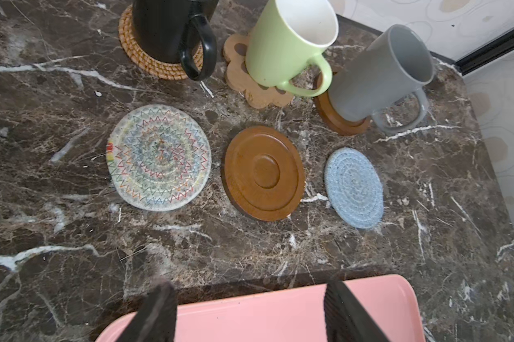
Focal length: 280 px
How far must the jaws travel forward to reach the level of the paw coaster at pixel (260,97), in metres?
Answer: 0.290 m.
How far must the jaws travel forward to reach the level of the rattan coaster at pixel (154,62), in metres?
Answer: 0.263 m.
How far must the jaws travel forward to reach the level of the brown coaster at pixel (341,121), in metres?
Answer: 0.318 m.
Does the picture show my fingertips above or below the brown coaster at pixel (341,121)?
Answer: Below.
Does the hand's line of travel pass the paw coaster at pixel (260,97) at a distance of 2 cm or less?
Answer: No.
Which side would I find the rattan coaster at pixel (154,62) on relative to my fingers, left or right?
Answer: Left.
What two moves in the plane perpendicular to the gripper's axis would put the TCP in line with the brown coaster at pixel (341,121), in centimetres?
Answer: Right 14.1 cm; down 6.9 cm.
